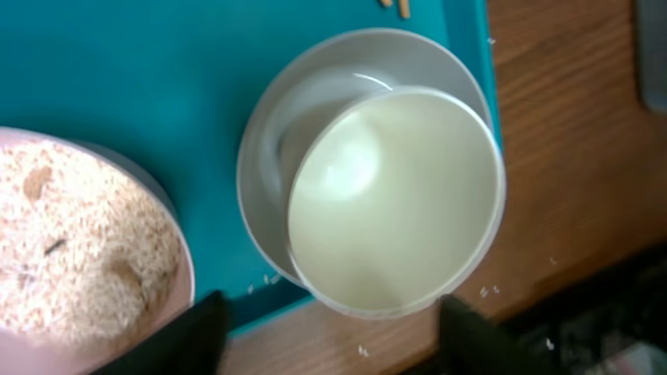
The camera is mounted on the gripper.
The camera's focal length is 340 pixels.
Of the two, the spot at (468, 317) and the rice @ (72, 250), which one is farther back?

rice @ (72, 250)

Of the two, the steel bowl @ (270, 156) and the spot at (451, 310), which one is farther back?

steel bowl @ (270, 156)

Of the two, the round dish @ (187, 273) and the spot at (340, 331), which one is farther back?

spot at (340, 331)

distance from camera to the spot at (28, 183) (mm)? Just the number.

147

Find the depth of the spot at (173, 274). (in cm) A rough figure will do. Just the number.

17

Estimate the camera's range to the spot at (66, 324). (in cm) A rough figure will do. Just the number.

16

